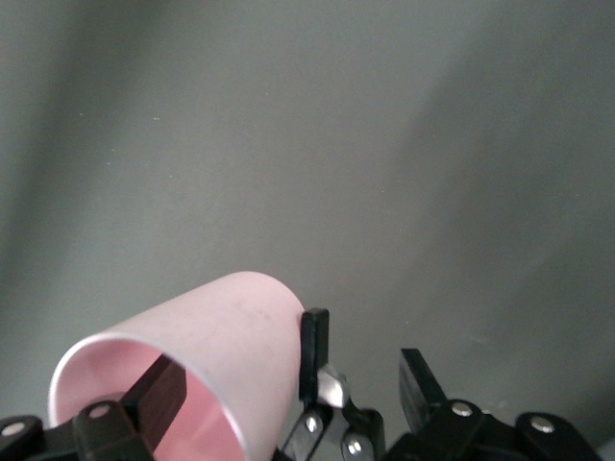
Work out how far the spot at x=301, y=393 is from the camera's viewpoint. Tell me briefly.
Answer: Approximately 216 mm.
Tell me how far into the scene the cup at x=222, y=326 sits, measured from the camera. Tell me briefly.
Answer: Somewhere near 139 mm.
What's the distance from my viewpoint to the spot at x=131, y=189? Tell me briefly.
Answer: Somewhere near 549 mm.
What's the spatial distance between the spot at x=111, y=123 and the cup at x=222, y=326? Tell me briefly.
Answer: My estimate is 490 mm.
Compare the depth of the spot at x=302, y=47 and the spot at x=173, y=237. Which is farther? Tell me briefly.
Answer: The spot at x=173, y=237 is the more distant one.
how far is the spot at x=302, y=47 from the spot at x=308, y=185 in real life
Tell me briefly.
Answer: Around 181 mm, point to point.
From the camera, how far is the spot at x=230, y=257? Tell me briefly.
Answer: About 577 mm.
